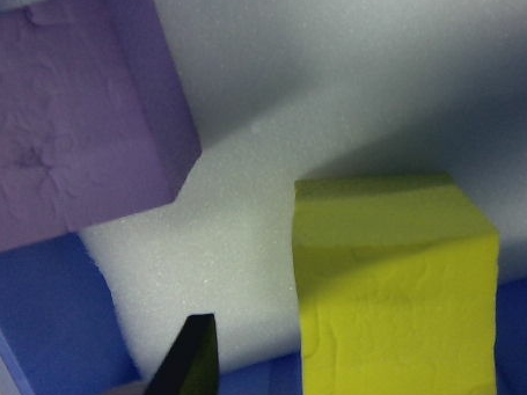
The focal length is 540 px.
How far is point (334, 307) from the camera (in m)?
0.147
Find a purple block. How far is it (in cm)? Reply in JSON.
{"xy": [60, 127], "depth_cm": 13.5}
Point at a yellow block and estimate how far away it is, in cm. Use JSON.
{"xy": [395, 301], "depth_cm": 14.8}
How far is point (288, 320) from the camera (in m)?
0.221
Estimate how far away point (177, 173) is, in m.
0.154
